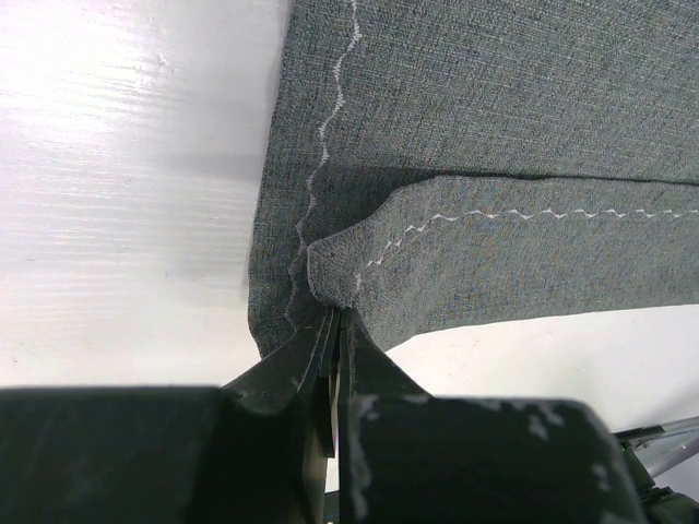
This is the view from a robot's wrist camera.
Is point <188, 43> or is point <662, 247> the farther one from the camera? point <662, 247>
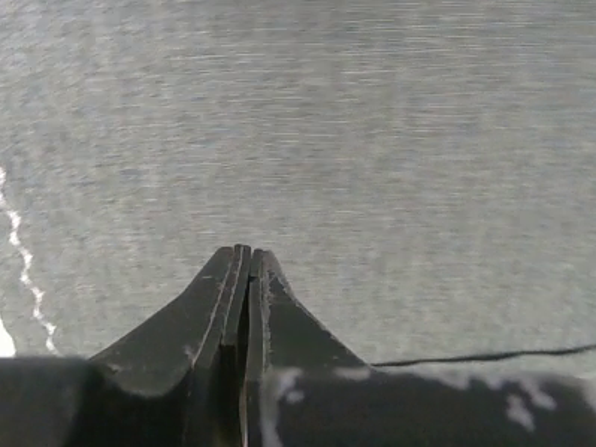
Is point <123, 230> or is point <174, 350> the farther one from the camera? point <123, 230>
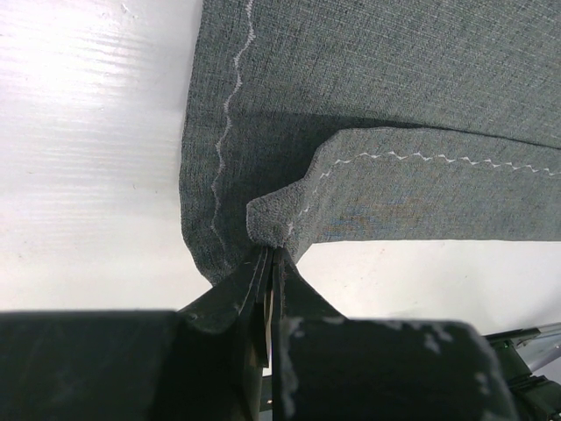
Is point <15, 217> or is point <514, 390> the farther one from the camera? point <514, 390>
